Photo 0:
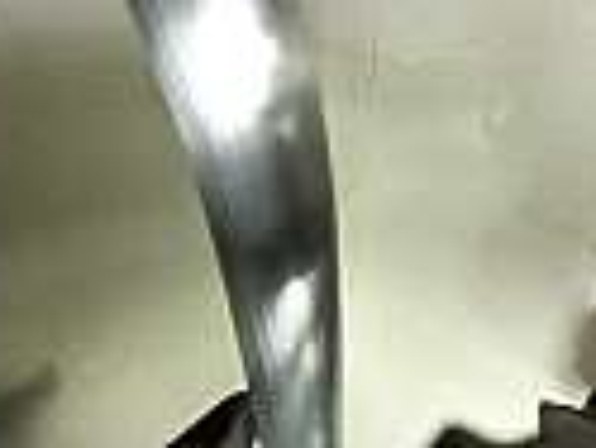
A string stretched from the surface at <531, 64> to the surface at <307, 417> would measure sixty-four centimetres.
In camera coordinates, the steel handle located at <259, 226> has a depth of fifteen centimetres.
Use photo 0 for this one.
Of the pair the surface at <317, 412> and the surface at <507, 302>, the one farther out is the surface at <507, 302>.
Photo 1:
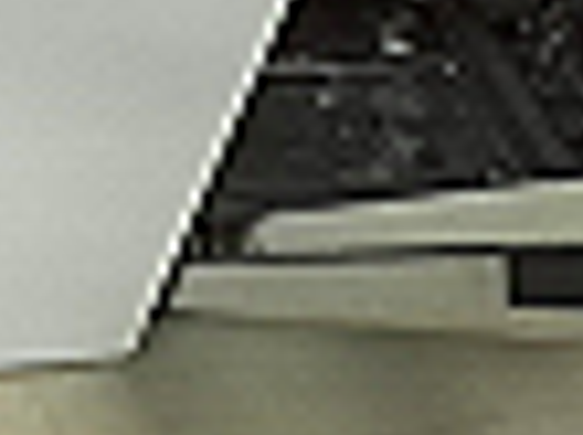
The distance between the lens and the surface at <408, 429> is one hundred eighteen centimetres.
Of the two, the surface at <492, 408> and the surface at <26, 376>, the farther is the surface at <492, 408>.
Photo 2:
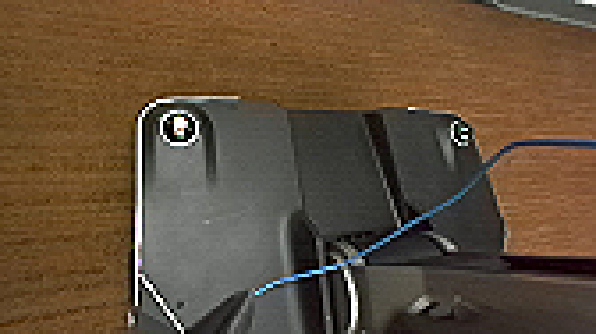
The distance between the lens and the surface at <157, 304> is thirty-nine centimetres.
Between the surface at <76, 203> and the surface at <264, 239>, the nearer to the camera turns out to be the surface at <264, 239>.
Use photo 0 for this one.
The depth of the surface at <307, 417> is twenty centimetres.
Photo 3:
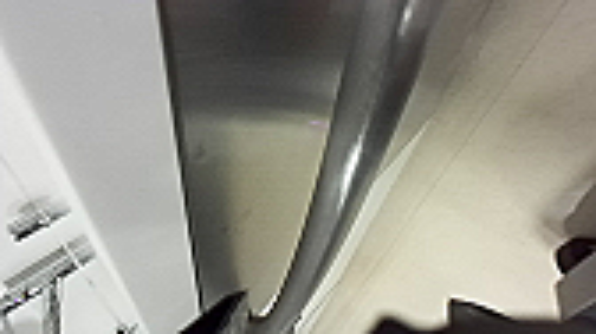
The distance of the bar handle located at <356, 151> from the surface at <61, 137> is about eleven centimetres.
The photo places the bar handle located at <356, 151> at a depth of fourteen centimetres.
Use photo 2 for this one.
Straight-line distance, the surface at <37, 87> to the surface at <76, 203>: twenty-six centimetres.
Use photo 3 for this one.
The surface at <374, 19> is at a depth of thirteen centimetres.
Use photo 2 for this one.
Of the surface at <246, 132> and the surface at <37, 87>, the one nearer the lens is the surface at <246, 132>.
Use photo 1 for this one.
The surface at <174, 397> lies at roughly one hundred ten centimetres from the camera.
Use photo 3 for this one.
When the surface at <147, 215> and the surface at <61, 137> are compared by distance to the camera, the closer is the surface at <61, 137>.
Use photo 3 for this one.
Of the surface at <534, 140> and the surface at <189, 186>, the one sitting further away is the surface at <534, 140>.
